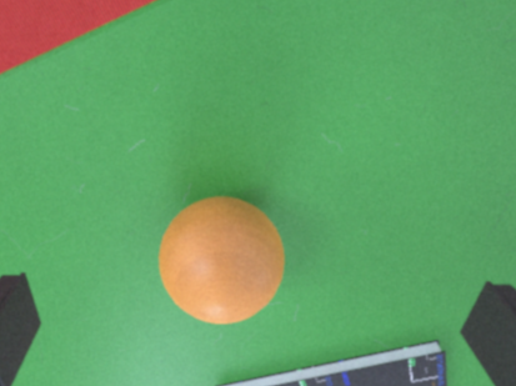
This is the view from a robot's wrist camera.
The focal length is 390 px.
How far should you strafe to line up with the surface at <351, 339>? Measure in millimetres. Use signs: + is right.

96

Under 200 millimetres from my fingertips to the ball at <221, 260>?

yes

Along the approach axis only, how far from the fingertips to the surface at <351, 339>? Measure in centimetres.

12.9

